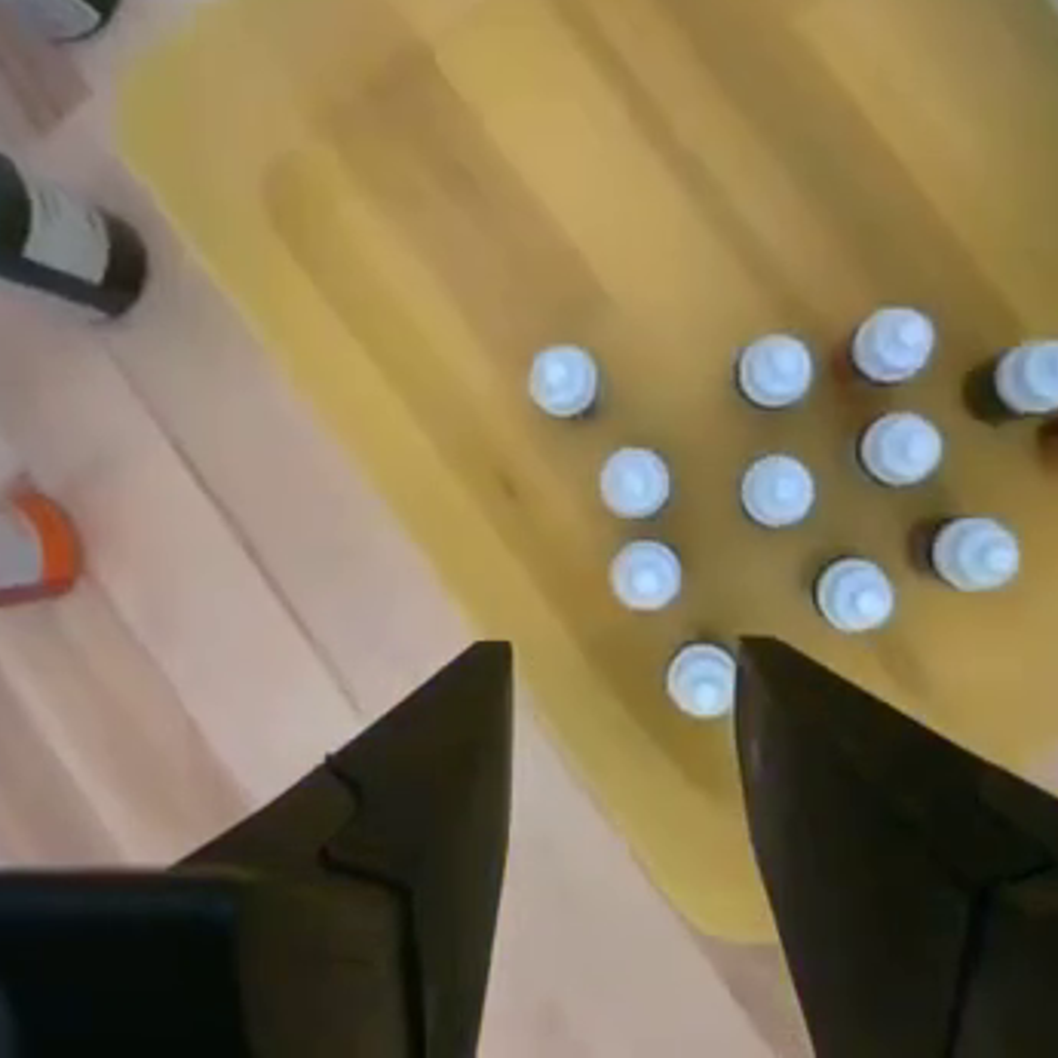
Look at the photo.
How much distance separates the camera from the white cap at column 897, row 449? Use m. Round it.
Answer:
roughly 0.24m
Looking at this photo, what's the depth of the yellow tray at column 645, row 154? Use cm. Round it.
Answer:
roughly 28cm
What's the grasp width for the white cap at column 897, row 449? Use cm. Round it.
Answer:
roughly 2cm
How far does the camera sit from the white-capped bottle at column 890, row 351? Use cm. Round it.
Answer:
roughly 24cm
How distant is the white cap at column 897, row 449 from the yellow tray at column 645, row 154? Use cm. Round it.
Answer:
roughly 11cm
